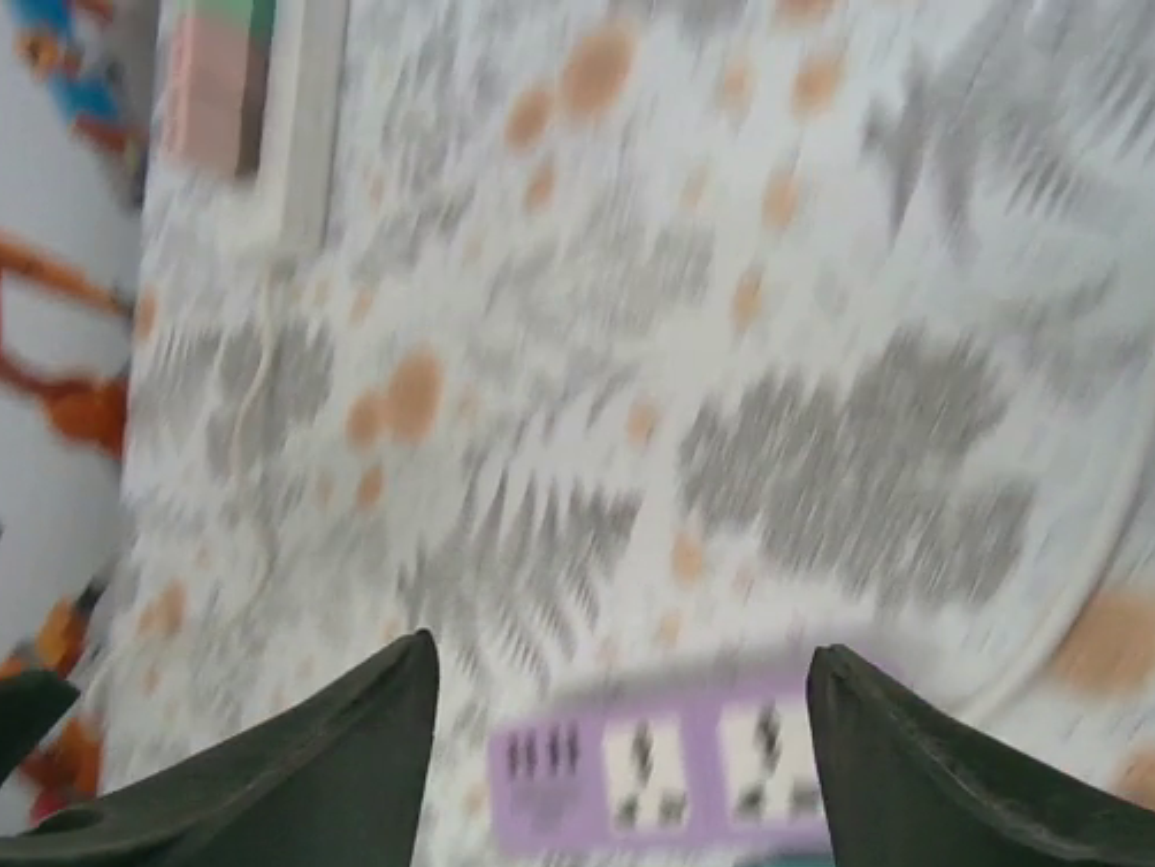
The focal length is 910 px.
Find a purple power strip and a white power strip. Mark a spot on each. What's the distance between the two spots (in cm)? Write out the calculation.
Purple power strip: at (707, 769), depth ≈ 28.4 cm
White power strip: at (272, 217), depth ≈ 51.0 cm
Gap across the image ≈ 34.3 cm
Depth gap = 51.0 - 28.4 = 22.6 cm
Straight-line distance = √(gap across the image² + depth gap²) = √(34.3² + 22.6²) = 41.1 cm
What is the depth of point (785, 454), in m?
0.311
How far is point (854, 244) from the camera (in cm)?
30.1
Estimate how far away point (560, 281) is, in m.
0.393
